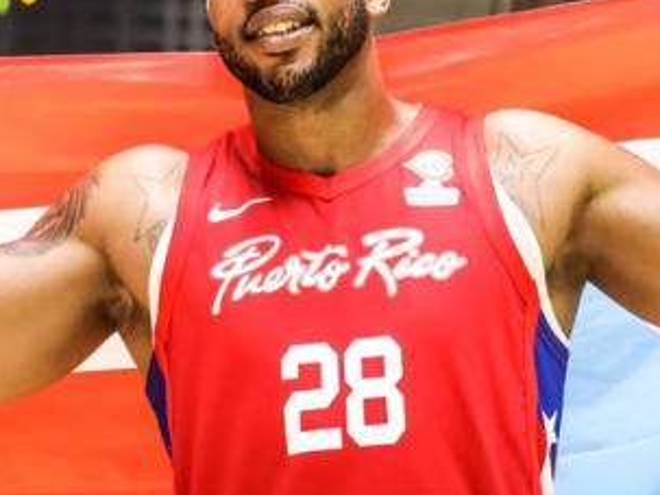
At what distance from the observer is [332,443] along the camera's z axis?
111 inches

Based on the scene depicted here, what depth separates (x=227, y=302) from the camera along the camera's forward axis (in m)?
2.91

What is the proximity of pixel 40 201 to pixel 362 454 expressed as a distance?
4.11ft

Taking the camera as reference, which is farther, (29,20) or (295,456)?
(29,20)

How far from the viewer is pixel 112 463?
382 centimetres

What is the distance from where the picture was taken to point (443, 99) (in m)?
3.81

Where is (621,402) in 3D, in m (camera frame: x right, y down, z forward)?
(0.53, 0.28, 3.65)

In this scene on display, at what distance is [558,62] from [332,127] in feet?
3.02

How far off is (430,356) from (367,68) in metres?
0.48

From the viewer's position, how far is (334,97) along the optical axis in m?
2.99

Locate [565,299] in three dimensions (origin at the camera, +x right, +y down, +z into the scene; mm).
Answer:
(363, 81, 3099)

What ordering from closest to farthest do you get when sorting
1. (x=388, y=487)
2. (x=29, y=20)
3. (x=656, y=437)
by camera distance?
(x=388, y=487), (x=656, y=437), (x=29, y=20)

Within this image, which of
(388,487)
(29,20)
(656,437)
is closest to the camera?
(388,487)

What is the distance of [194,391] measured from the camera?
2.92 metres

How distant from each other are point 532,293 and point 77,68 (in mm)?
1311

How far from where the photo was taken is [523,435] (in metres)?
2.87

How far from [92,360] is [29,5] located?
213 inches

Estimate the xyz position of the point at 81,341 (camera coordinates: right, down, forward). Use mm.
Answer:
(-397, 150, 3226)

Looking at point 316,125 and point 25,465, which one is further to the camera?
point 25,465

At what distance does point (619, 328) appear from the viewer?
365 centimetres

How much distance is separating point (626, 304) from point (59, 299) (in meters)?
0.90

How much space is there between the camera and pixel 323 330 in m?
2.86

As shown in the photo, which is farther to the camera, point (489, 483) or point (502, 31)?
point (502, 31)
